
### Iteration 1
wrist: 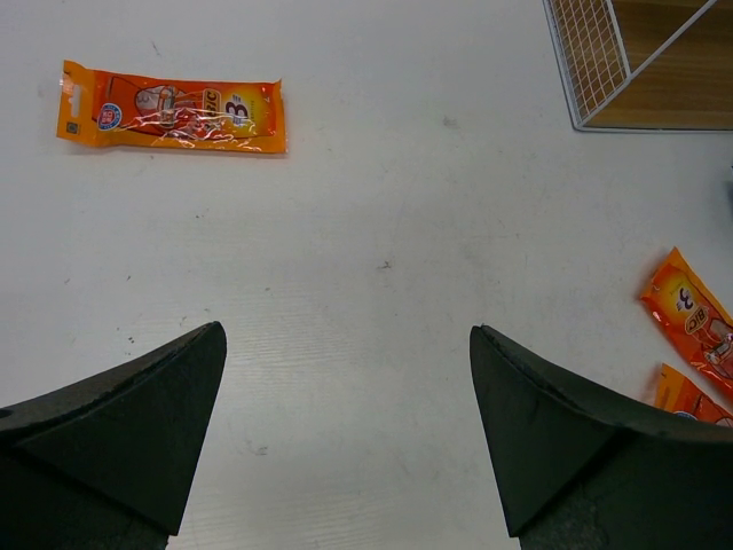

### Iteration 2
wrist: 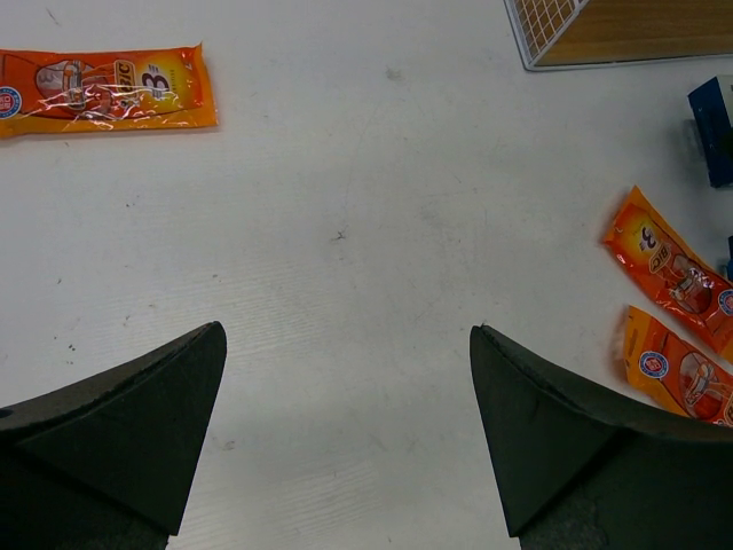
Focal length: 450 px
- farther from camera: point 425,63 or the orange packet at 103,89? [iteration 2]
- point 425,63
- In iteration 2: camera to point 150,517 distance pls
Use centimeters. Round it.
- 10 cm
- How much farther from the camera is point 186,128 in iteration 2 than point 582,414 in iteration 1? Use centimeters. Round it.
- 30 cm
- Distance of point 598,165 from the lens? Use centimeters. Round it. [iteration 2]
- 45 cm
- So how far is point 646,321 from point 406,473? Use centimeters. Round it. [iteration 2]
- 26 cm
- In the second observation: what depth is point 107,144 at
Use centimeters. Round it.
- 36 cm
